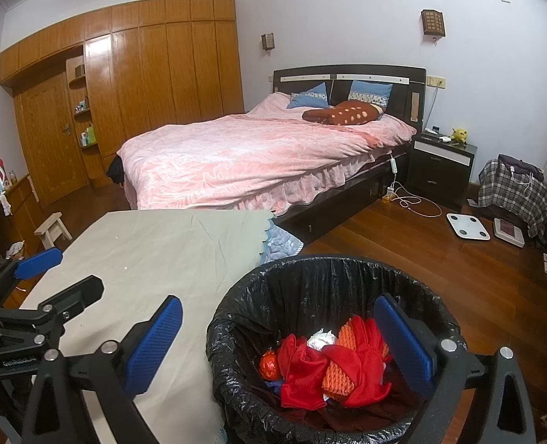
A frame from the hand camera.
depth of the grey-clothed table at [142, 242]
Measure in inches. 20 in
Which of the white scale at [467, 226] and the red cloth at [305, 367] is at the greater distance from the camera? the white scale
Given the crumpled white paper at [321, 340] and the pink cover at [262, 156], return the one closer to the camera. the crumpled white paper
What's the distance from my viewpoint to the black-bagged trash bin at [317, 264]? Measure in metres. 0.42 m
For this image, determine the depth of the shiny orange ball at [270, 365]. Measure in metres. 0.35 m
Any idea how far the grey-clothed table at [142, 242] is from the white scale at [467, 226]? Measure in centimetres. 176 cm
